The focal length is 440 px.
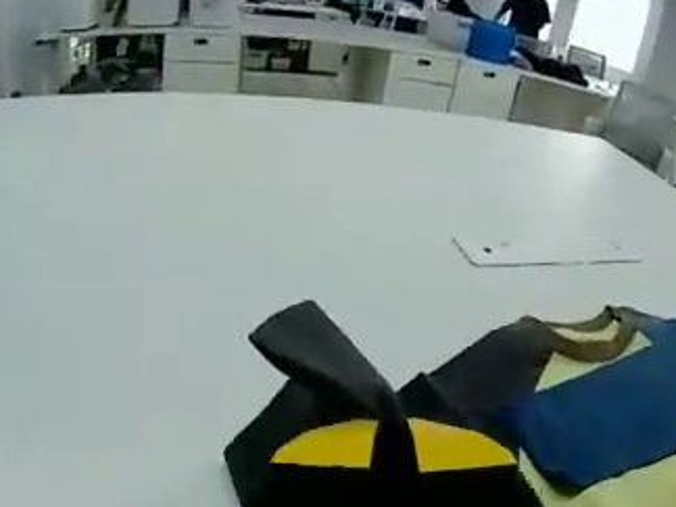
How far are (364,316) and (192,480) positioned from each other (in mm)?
197

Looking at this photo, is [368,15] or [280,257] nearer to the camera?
[280,257]

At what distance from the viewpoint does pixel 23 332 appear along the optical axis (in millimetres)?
290

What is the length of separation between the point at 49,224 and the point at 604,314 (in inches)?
23.96

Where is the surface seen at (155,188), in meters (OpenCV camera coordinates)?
(-0.226, -0.077, 0.506)

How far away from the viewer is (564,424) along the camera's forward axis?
0.275m

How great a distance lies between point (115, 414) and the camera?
9.96 inches

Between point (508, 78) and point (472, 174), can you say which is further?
point (508, 78)

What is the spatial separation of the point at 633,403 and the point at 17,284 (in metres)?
0.551

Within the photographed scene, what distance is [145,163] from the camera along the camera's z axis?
56.2 centimetres

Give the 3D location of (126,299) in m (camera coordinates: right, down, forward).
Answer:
(-0.181, 0.040, 0.344)

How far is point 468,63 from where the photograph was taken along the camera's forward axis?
217.7cm

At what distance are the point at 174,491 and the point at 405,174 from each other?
528 mm

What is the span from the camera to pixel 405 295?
399mm

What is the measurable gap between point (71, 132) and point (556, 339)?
0.763 m

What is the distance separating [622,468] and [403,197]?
0.417m

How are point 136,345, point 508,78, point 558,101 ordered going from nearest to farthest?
point 136,345 < point 508,78 < point 558,101

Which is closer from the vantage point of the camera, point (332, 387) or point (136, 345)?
point (332, 387)

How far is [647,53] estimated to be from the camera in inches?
151.98

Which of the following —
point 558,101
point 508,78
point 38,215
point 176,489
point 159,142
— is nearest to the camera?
point 176,489

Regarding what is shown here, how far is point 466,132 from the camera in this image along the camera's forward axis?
87.0cm

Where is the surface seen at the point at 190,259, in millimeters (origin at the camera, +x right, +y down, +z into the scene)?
(-140, 7, 403)

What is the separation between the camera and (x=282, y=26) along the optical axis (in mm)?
2266
